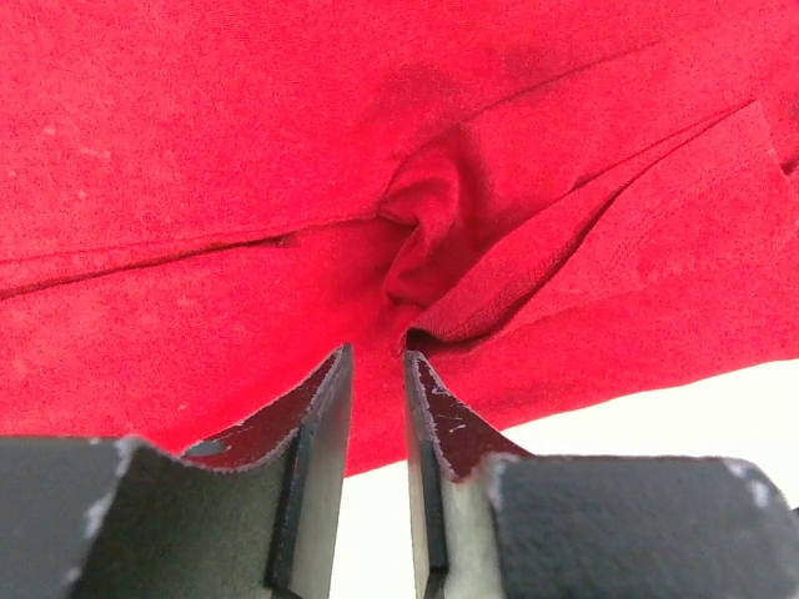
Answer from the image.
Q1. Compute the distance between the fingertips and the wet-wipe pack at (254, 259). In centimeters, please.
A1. This image doesn't seem to have a wet-wipe pack in it.

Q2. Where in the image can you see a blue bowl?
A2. I can't find the blue bowl in this picture.

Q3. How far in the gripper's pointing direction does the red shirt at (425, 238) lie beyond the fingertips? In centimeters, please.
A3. About 4.3 cm.

